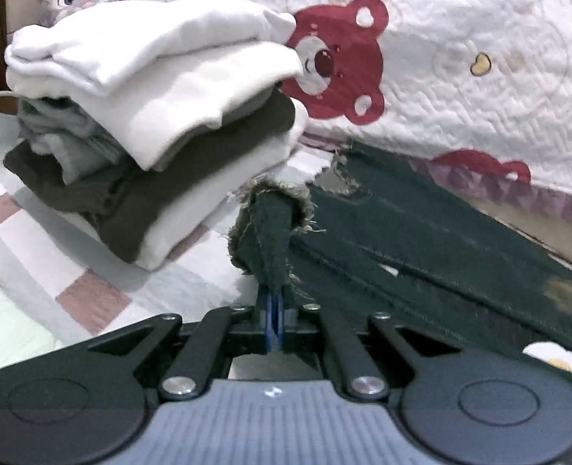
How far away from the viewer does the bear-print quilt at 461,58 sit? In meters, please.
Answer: 0.417 meters.
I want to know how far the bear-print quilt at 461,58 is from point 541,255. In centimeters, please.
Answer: 36.6 centimeters.
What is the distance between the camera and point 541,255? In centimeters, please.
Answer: 44.2 centimeters.
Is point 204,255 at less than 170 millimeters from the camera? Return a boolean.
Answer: False
